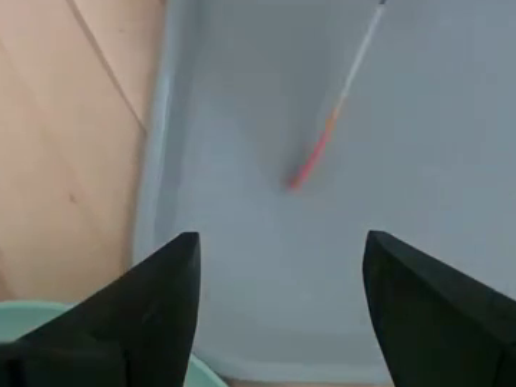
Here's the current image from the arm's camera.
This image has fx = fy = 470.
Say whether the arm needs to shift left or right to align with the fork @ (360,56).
Right.
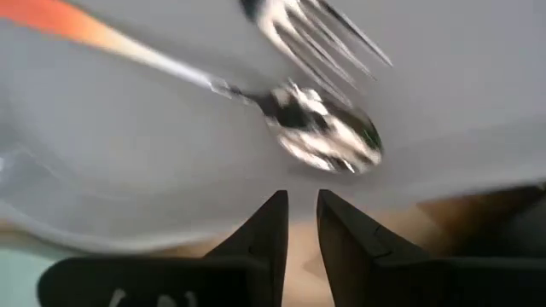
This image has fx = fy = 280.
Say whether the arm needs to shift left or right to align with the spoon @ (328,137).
Right.
